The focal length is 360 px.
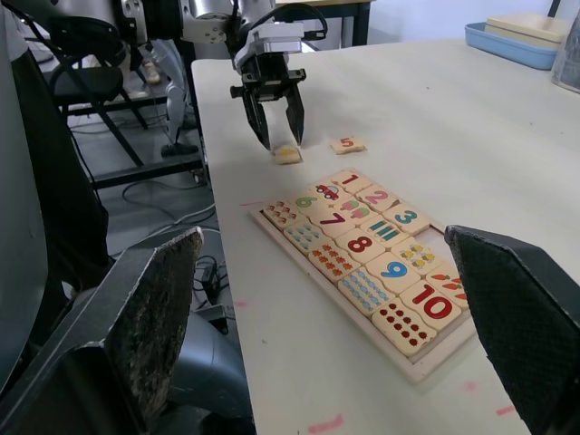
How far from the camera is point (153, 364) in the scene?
70 mm

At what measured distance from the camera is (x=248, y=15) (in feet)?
1.373

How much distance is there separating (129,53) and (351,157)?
288 millimetres

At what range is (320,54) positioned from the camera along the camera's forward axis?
2.398 ft

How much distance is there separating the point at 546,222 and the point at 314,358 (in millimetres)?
243

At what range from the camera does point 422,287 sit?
0.846 ft

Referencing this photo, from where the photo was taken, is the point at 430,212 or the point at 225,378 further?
the point at 225,378

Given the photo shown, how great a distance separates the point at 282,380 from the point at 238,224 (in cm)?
15.4

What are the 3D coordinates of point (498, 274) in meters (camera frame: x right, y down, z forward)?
(0.046, 0.013, 0.077)

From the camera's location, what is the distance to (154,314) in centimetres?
7.1

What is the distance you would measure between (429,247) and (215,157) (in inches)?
10.43

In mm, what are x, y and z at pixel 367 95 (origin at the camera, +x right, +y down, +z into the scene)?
(120, -188, 549)

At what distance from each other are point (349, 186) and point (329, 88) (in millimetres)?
286

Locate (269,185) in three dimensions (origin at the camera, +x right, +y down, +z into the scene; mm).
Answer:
(-22, -33, 377)

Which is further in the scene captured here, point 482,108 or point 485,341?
point 482,108

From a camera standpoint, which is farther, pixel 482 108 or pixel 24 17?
pixel 482 108

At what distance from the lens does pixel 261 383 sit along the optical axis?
0.215 metres

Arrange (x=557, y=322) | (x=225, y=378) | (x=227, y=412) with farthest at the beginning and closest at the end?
1. (x=227, y=412)
2. (x=225, y=378)
3. (x=557, y=322)

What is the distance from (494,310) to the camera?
7.9 cm

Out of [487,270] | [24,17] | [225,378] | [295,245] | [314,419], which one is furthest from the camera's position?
[225,378]

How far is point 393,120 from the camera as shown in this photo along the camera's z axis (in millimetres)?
479

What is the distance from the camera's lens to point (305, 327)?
0.243 meters

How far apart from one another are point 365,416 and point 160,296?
0.170m
